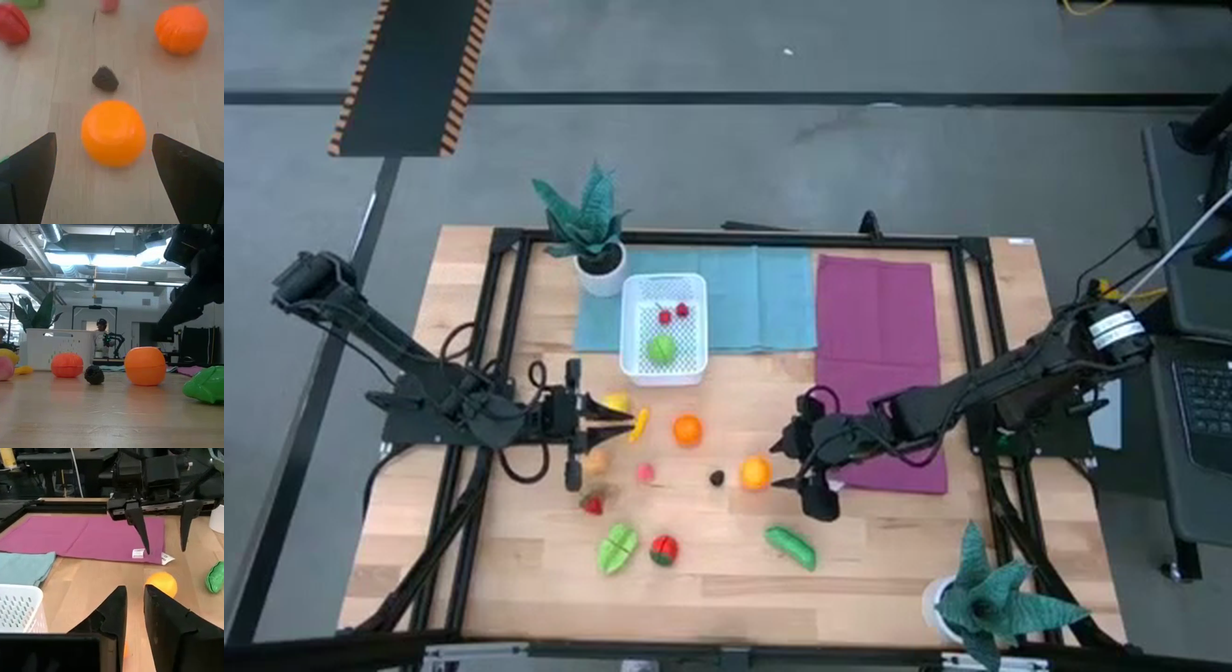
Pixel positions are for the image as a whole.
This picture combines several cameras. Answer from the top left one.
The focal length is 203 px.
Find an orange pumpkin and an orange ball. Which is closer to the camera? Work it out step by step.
Orange pumpkin: at (181, 28), depth ≈ 19.6 cm
Orange ball: at (113, 133), depth ≈ 14.5 cm
Comparison: 14.5 < 19.6
Closer: orange ball
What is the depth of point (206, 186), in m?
0.07
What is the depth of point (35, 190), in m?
0.07
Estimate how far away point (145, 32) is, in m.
0.24
